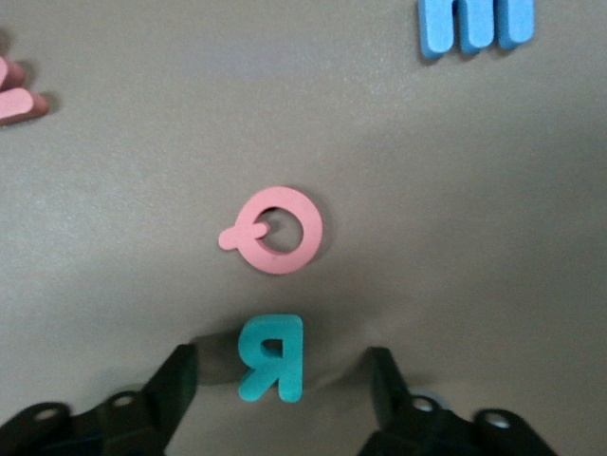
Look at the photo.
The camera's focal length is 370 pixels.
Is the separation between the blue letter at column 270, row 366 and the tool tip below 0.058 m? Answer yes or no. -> yes
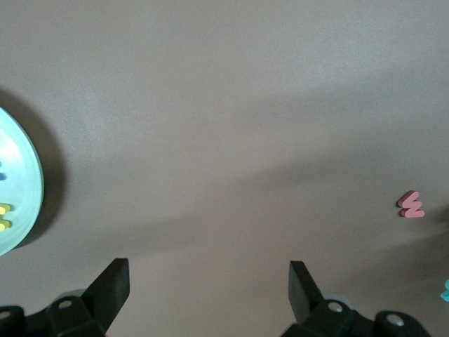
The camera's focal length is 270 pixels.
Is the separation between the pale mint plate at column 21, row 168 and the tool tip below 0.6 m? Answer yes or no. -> yes
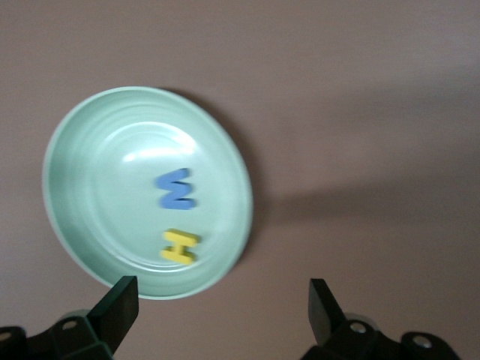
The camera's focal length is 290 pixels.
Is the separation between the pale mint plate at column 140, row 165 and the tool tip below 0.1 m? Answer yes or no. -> no
